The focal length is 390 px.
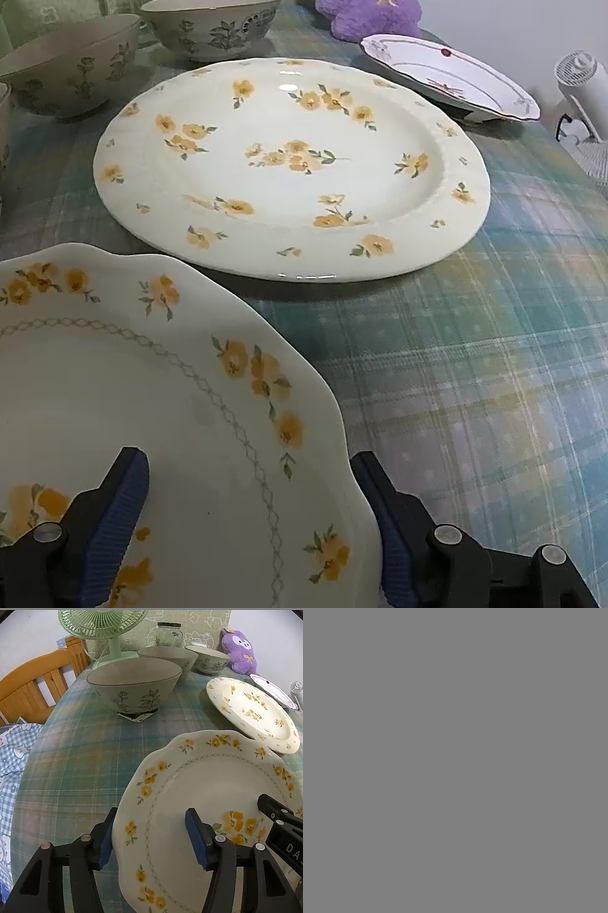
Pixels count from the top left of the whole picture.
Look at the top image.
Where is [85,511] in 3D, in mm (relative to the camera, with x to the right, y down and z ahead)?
(-50, 47, 69)

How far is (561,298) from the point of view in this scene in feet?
0.616

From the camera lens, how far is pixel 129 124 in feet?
0.595

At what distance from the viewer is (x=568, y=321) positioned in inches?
7.05

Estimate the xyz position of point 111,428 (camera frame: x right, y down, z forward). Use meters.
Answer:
(-0.065, 0.042, 0.115)

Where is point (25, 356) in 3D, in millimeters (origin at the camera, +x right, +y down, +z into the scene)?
(-106, 17, 120)

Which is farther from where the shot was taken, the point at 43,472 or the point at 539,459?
the point at 539,459

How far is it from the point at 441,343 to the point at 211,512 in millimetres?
115

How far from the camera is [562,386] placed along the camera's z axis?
156mm

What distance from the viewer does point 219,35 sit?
260 millimetres

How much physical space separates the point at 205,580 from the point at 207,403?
5.6cm

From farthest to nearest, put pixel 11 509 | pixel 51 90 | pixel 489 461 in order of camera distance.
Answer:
pixel 51 90 > pixel 489 461 > pixel 11 509

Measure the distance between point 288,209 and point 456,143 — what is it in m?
0.106

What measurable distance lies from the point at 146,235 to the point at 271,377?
7.3 cm

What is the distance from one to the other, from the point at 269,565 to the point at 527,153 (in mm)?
349

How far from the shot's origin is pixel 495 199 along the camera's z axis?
22.7cm

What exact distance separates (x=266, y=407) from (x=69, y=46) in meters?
0.266

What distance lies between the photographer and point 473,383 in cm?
15.1

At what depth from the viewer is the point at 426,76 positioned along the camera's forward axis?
0.329 meters

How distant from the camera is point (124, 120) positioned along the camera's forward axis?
18.5 cm

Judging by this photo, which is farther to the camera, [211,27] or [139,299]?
[211,27]

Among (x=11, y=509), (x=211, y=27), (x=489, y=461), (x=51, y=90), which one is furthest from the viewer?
(x=211, y=27)

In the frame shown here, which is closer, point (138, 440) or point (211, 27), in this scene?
point (138, 440)
